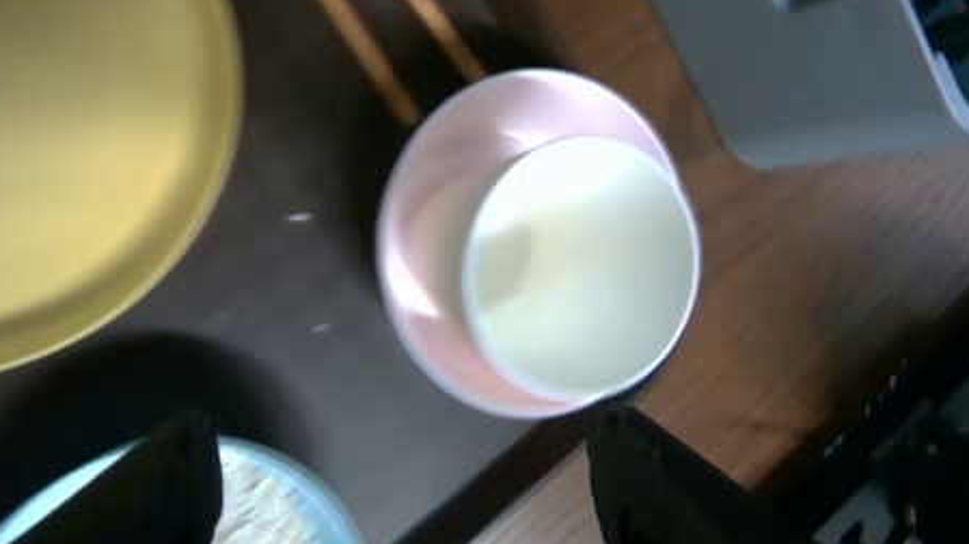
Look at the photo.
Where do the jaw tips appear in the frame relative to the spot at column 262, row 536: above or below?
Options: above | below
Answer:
above
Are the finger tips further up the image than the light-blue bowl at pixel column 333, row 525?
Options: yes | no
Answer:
yes
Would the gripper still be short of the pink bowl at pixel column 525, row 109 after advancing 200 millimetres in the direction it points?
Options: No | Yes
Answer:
No
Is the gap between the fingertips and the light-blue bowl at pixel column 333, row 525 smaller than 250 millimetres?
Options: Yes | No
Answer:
Yes
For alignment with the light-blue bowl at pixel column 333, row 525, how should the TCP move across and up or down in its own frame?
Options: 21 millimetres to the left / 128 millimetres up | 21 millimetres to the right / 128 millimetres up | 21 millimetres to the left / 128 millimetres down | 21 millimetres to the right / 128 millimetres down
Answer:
21 millimetres to the left / 128 millimetres down
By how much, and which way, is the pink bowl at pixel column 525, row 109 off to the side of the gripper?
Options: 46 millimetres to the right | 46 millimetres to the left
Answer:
46 millimetres to the right
